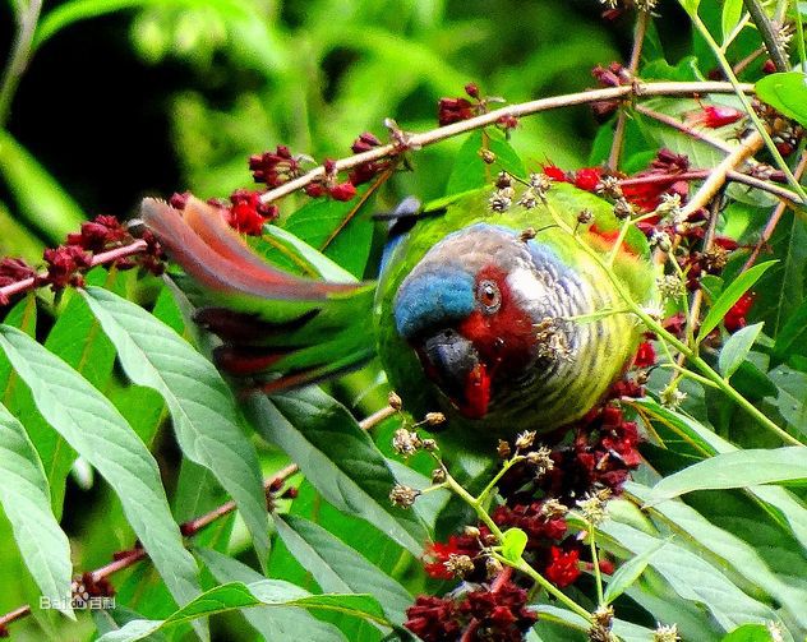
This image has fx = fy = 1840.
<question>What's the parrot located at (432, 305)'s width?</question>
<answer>2.3 inches</answer>
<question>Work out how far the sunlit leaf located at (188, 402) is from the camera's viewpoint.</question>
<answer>16.2 inches</answer>
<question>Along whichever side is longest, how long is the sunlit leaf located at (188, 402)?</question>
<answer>2.8 inches</answer>
